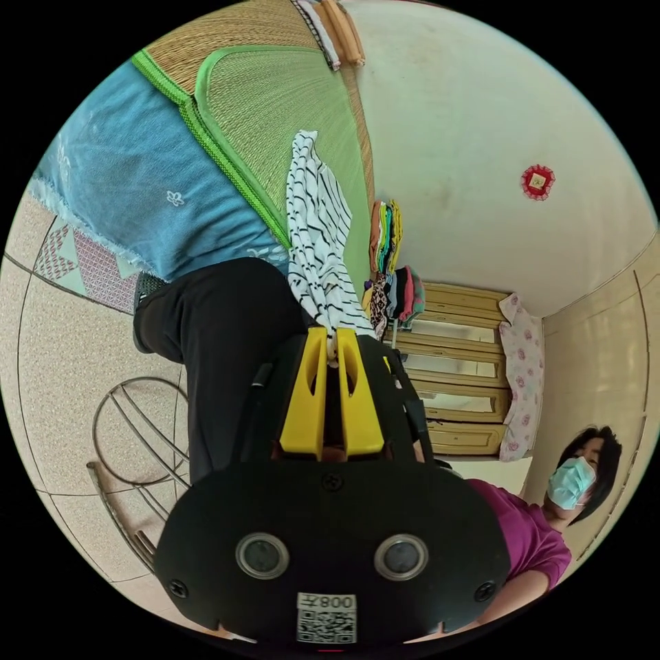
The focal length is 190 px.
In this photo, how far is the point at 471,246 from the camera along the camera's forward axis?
47.00 inches

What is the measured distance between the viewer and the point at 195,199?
12.1 cm

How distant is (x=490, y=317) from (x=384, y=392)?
7.256ft

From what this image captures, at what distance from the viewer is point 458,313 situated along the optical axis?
1.686 m

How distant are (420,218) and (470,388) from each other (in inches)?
60.22

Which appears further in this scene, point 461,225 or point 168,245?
point 461,225

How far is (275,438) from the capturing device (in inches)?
2.46

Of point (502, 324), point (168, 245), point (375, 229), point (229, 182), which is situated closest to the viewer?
point (229, 182)

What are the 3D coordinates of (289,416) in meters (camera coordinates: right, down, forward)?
(-0.017, 0.031, 0.070)

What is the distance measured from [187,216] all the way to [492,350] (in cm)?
224.4

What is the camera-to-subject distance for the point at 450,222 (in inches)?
41.37

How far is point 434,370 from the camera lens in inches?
64.78

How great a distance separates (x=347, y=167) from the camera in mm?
437

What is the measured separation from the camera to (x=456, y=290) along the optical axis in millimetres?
1739

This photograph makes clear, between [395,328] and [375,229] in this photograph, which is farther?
[395,328]

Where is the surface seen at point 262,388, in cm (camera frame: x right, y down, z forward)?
(-3.1, 2.3, 8.2)

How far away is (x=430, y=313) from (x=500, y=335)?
80.0cm

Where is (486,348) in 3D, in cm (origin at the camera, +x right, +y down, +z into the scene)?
(152.3, 12.5, 155.7)

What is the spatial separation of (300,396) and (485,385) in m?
2.093

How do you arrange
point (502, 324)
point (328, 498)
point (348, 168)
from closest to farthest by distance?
point (328, 498)
point (348, 168)
point (502, 324)

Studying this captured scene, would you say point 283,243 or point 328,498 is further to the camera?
point 283,243

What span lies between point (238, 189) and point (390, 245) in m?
0.946

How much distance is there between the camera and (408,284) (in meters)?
1.452
